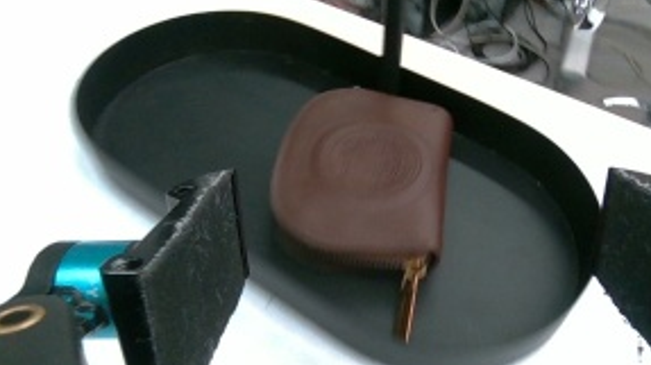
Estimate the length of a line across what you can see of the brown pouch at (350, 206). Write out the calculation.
Real size ≈ 8.1 cm
Opposite edges: (271, 188), (442, 227)
Size in the image = sqrt((442 - 271)^2 + (227 - 188)^2) = 175 px
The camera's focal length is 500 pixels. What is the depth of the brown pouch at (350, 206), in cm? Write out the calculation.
Distance = focal length * real size / size in the image = 500 * 8.1 / 175 = 23.1 cm
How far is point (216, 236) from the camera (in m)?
0.097
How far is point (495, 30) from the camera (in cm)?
161.6
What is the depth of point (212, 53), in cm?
33.5
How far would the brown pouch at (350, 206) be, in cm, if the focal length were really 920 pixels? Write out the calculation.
Distance = focal length * real size / size in the image = 920 * 8.1 / 175 = 42.6 cm
